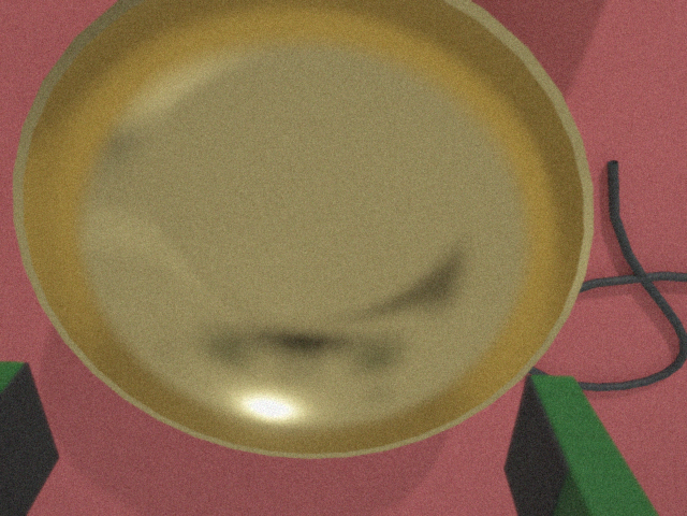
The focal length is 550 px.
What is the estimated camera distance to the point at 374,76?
0.19 meters

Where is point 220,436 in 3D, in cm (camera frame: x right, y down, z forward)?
(-5.0, 7.3, 22.2)

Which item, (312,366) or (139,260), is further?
(312,366)

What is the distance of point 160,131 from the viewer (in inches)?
7.61

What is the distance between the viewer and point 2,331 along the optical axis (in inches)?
9.99

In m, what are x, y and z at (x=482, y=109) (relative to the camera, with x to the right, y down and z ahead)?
(0.046, -0.049, 0.181)

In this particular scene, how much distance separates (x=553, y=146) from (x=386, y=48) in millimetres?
61

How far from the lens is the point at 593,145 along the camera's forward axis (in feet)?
0.68

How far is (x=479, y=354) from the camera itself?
22.0 cm

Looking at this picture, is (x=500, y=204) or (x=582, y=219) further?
(x=500, y=204)

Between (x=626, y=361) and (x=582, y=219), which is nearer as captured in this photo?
(x=582, y=219)

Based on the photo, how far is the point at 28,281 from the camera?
239 mm

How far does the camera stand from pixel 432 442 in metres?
0.29

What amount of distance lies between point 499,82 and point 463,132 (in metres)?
0.03

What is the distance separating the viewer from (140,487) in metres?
0.31

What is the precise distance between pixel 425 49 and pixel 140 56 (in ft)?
0.29

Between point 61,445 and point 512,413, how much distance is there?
0.785 ft
